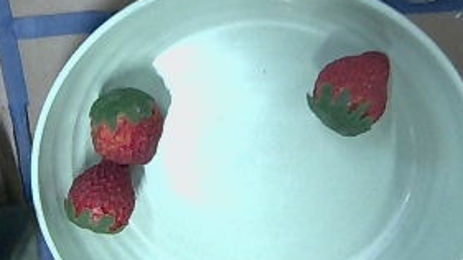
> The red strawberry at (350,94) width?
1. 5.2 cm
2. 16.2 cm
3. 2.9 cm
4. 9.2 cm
3.
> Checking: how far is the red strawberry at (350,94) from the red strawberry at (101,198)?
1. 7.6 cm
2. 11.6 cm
2.
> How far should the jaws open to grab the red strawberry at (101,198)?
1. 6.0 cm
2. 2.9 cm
2.
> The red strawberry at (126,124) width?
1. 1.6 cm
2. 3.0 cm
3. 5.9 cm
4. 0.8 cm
2.
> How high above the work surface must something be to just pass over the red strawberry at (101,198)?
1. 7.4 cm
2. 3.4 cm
2.
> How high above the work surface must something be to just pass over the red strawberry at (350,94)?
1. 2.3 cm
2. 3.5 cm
2.
